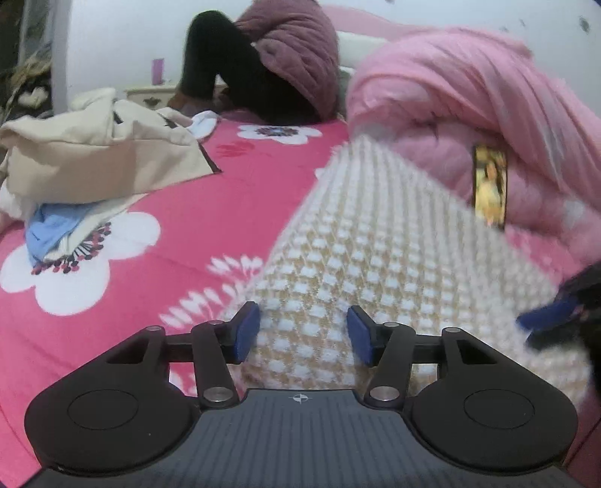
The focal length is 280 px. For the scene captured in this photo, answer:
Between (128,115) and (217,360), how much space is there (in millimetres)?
485

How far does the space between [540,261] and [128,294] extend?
581mm

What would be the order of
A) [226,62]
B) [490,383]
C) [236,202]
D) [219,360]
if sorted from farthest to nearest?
[226,62]
[236,202]
[219,360]
[490,383]

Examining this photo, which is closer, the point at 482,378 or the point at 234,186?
the point at 482,378

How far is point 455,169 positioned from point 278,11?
0.839 meters

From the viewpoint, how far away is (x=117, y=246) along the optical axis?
264 mm

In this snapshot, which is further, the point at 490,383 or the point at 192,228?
the point at 192,228

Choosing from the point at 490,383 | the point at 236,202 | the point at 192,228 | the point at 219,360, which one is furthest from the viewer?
the point at 236,202

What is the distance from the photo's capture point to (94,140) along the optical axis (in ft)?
0.869

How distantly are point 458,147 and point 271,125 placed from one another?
590 mm

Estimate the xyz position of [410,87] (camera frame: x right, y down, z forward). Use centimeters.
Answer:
(17.8, -26.4, 38.4)

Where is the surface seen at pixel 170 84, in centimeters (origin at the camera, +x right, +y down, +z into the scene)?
(-72.8, -89.7, 123.1)

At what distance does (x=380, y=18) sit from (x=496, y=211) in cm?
124.0

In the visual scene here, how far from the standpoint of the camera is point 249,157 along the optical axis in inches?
21.15

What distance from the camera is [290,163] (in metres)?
0.529

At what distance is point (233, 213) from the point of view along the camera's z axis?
350mm

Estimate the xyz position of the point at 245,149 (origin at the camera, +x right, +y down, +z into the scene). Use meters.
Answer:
(-0.123, -0.211, 0.575)

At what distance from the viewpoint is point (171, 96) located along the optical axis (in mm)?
1187

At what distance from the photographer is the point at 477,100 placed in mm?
365

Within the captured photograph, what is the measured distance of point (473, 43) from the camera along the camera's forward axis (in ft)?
1.113

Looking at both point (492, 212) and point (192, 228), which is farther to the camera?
point (492, 212)

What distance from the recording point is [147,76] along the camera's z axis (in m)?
1.284

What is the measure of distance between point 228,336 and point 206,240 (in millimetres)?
215
